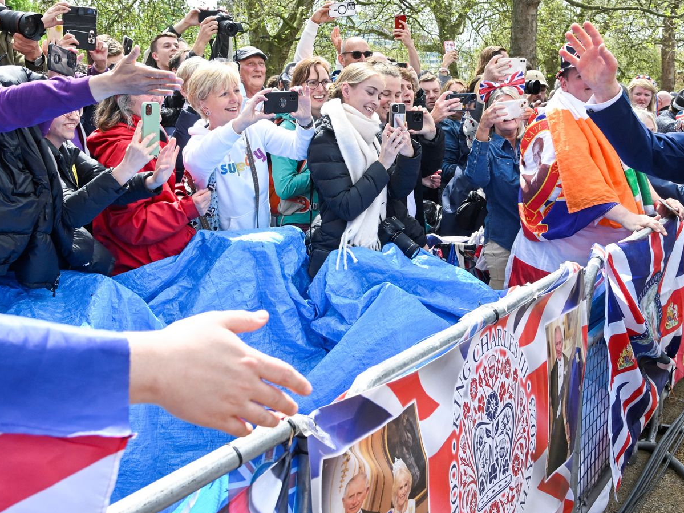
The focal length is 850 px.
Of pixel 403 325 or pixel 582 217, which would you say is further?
pixel 582 217

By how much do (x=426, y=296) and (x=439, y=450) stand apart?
152cm

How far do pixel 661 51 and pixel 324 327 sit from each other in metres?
24.2

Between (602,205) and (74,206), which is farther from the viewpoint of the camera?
(602,205)

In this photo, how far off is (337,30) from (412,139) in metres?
3.40

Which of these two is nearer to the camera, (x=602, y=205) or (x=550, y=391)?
(x=550, y=391)

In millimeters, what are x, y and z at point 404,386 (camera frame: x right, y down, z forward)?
(150, 312, 2018)

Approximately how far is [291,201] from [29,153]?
1.82 metres

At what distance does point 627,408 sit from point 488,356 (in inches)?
75.7

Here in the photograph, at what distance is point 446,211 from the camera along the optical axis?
6.17m

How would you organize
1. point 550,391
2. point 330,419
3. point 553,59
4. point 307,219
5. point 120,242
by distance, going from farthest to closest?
point 553,59 → point 307,219 → point 120,242 → point 550,391 → point 330,419

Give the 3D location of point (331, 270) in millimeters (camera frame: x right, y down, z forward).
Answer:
(-44, 62, 3808)

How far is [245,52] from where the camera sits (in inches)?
228

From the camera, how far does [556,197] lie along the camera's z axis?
14.6ft

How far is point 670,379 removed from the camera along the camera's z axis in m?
4.99

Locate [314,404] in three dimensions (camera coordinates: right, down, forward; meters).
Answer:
(-0.09, 0.51, 2.89)

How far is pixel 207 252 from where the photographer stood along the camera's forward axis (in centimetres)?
375

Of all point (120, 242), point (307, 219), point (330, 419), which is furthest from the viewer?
point (307, 219)

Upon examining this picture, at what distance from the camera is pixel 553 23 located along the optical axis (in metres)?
22.7

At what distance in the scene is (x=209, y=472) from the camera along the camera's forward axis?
57.0 inches

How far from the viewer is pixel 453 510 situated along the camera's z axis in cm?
231

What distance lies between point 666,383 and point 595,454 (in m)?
1.35

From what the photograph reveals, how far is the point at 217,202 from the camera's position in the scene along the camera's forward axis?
428 centimetres
